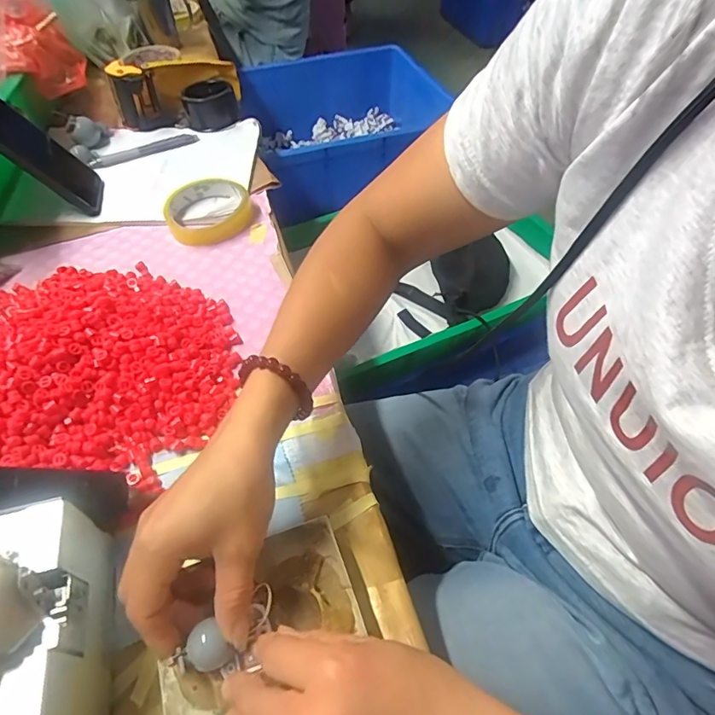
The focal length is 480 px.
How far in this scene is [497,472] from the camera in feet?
1.39

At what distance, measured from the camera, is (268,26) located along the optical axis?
135.4cm

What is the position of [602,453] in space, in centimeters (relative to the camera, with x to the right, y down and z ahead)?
(13.2, 5.2, 25.8)

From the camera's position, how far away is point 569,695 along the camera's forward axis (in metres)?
0.32

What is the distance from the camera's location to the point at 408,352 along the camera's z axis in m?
0.73

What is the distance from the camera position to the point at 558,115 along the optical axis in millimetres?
228

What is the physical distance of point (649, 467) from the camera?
222 mm

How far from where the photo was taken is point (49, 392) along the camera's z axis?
37.2cm

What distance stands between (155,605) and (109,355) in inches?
8.71

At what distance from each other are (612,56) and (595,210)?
6.4 cm

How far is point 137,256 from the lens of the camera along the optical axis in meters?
0.52

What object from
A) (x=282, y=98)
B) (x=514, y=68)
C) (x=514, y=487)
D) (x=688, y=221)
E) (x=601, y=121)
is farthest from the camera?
(x=282, y=98)

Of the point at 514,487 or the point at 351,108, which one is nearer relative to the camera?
the point at 514,487

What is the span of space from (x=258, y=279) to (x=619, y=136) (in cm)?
35.9

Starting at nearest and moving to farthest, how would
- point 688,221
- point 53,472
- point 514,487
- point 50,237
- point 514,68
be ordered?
point 688,221
point 514,68
point 53,472
point 514,487
point 50,237

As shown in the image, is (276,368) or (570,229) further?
(276,368)

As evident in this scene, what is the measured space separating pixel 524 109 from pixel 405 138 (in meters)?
0.86

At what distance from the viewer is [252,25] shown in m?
1.37

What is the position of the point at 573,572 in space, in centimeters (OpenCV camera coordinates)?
(15.7, 15.6, 34.7)

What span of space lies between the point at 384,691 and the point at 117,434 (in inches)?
10.85

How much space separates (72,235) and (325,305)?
1.345ft

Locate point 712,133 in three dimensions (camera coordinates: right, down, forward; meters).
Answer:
(0.136, -0.086, 0.184)
